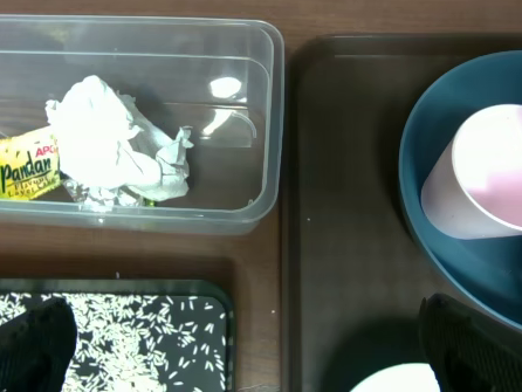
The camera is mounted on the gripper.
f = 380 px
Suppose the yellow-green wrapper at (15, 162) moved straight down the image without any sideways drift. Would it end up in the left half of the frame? Yes.
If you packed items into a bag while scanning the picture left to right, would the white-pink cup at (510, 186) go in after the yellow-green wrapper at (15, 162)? Yes.
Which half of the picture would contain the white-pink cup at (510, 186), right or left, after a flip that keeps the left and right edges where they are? Right.
